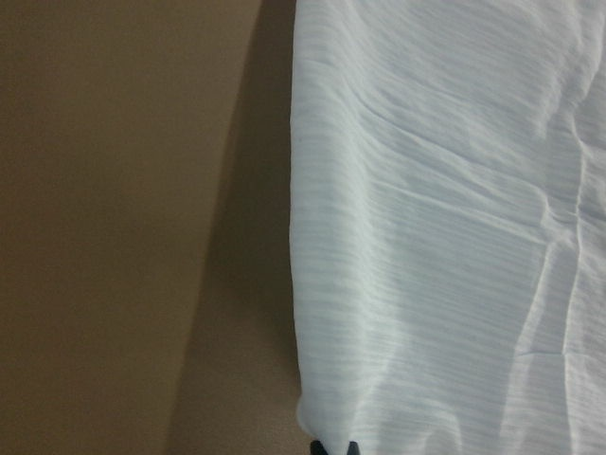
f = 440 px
Q1. Which is the more distant of the spot at pixel x=334, y=28 and the spot at pixel x=509, y=391? Tell me briefly.
A1. Farther: the spot at pixel x=509, y=391

Q2. Determine whether the spot at pixel x=94, y=80 or the spot at pixel x=403, y=136 is closer to the camera. Tell me briefly.
A2. The spot at pixel x=94, y=80, by the look of it.

Q3. What's the straight distance from the spot at pixel x=94, y=80 over to the spot at pixel x=334, y=28? Answer in a sentence.
A3. My estimate is 0.105 m.

Q4. Compute the depth of the spot at pixel x=11, y=222 in camera coordinates. Tell me briefly.
A4. Depth: 0.175 m.

Q5. Find the distance between the spot at pixel x=45, y=442 and the camera. Tell me briefly.
A5. 0.176 m.

Q6. What distance is the spot at pixel x=178, y=35 from the camera at? Tell me briefly.
A6. Close to 0.193 m.

